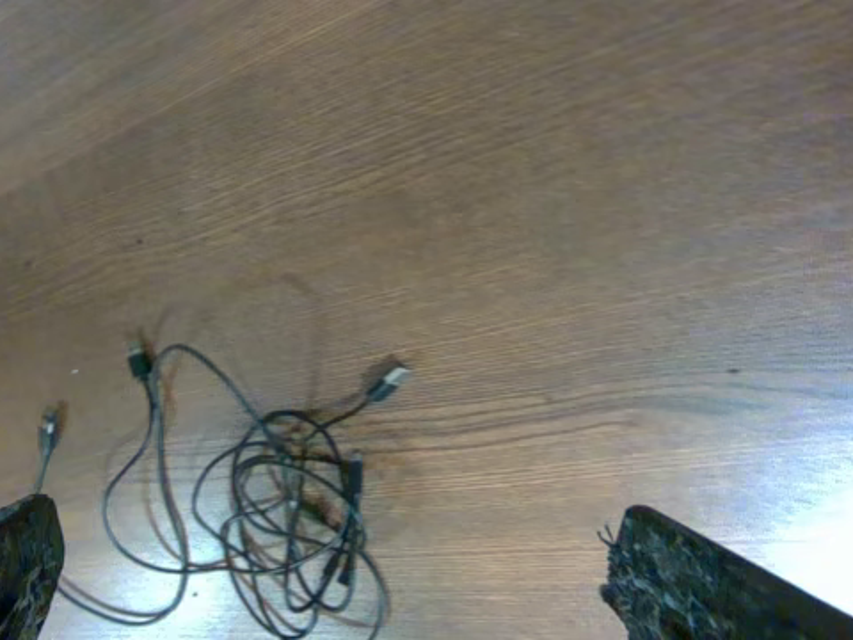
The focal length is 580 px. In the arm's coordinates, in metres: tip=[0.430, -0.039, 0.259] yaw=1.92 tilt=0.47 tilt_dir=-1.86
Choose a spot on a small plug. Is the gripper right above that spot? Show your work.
Small plug: pixel (397, 374)
Going straight down, the gripper lands at: (516, 313)
Error right in the picture ≈ -0.073 m
Error up in the picture ≈ -0.044 m
Picture right, in the arm's axes = (cos(yaw), sin(yaw)) = (cos(1.92), sin(1.92)) = (-0.342, 0.940)
Picture up, in the arm's axes = (-sin(yaw), cos(yaw)) = (-0.940, -0.342)
Move = error right × picture right + error up × picture up = -0.073 × (-0.342, 0.940) + (-0.044) × (-0.940, -0.342) = (0.066, -0.054) m
New position = tip + move = (0.430, -0.039) + (0.066, -0.054) = (0.496, -0.093) m
Length of the move = √(0.066² + (-0.054)²) = 0.085 m
Lined up (within 0.02 m)? 0.085 ≥ 0.02, so no
